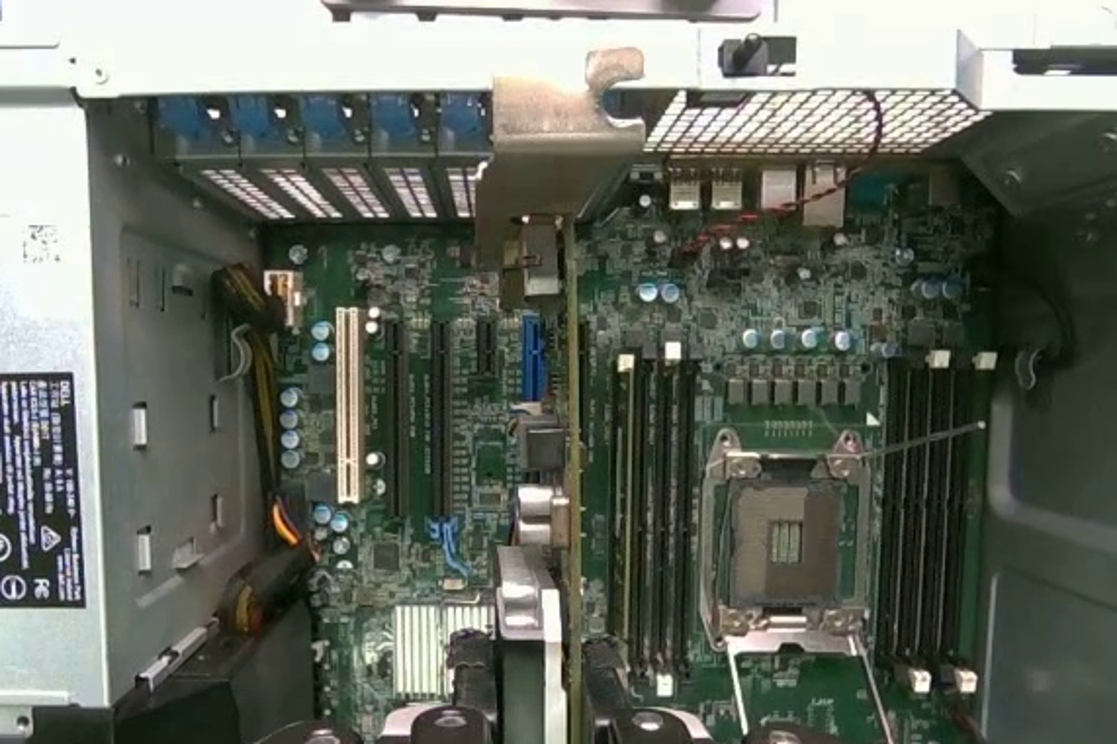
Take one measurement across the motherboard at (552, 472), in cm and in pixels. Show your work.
True span ≈ 31.7 cm
Opposite edges: (285, 469), (981, 479)
Span in pixels = √((981 - 285)² + (479 - 469)²) = 696 px
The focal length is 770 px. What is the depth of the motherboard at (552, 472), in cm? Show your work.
Distance from the camera = focal length · true span / span in pixels = 770 · 31.7 / 696 = 35.1 cm
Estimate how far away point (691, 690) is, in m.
0.357
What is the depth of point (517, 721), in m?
0.129
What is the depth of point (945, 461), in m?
0.346
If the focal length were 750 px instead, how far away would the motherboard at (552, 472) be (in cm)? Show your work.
Distance from the camera = focal length · true span / span in pixels = 750 · 31.7 / 696 = 34.2 cm
